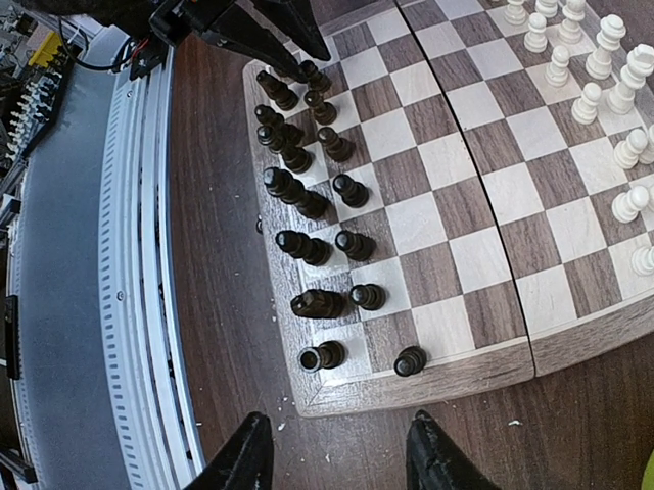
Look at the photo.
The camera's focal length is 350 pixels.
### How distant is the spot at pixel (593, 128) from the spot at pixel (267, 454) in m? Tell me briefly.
Looks like 0.230m.

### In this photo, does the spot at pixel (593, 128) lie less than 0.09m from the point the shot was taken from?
No

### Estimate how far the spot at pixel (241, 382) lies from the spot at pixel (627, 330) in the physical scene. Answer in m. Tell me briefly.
Roughly 0.261m.

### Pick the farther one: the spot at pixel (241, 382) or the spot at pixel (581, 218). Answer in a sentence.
I think the spot at pixel (241, 382).

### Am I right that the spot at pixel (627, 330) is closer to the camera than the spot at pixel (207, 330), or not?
Yes

